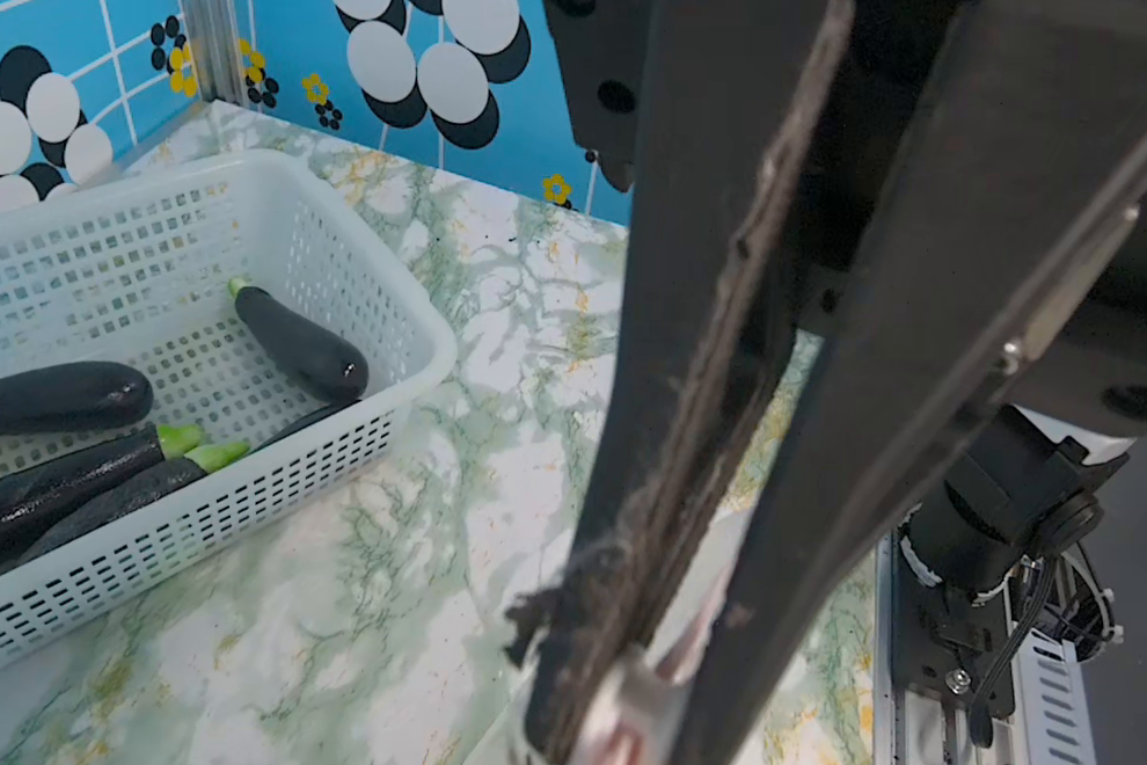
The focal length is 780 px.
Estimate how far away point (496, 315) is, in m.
0.66
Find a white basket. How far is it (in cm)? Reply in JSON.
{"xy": [103, 271], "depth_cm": 55.7}
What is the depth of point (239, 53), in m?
0.86
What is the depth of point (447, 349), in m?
0.48
